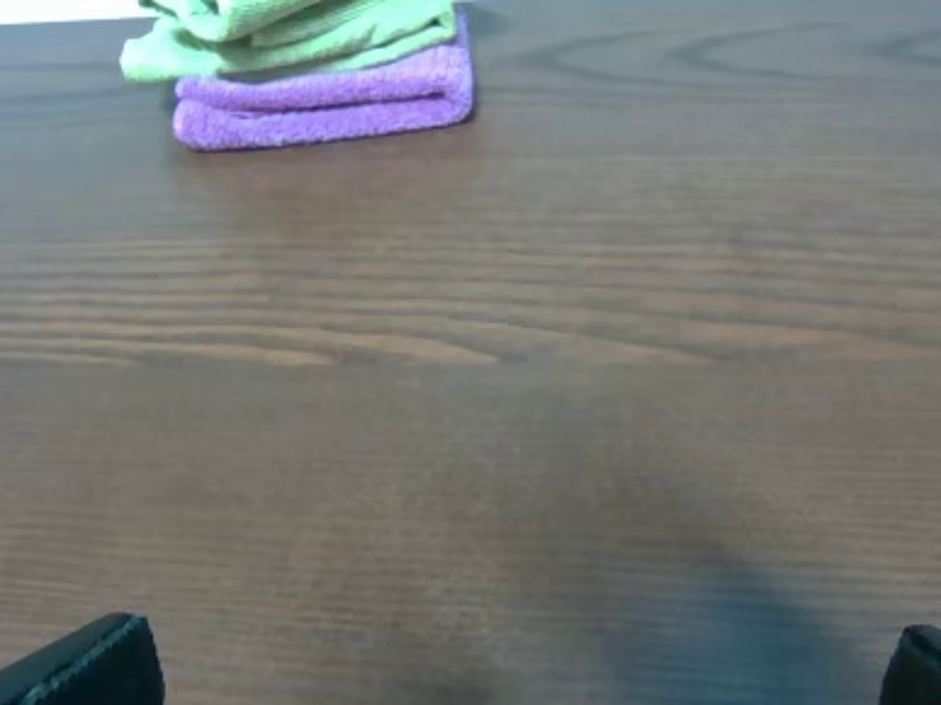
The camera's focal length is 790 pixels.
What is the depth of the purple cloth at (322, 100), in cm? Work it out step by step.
True size ≈ 15.5 cm
Endpoints: (175, 135), (471, 65)
Size in pixels = sqrt((471 - 175)^2 + (135 - 65)^2) = 304 px
Depth = focal length * true size / size in pixels = 790 * 15.5 / 304 = 40.3 cm
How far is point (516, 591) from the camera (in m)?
0.221
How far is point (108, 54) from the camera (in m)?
0.513
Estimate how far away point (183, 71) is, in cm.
40.3
